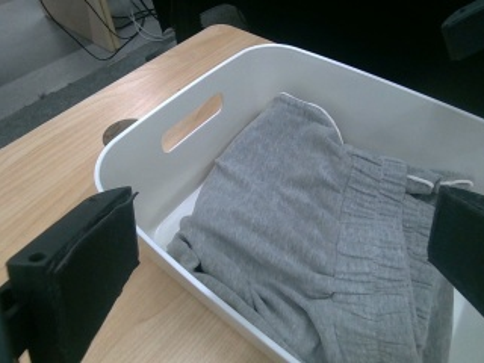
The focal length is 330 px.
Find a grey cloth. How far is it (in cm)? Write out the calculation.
Location: (301, 238)
Endpoints: (208, 178), (451, 310)
Size in the image = sqrt((451 - 208)^2 + (310 - 178)^2) = 277 px
Physical size ≈ 20.0 cm
Distance from the camera = focal length * physical size / size in the image = 330 * 20.0 / 277 = 23.8 cm
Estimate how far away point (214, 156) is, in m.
0.302
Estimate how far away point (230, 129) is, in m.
0.303
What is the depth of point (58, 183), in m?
0.302
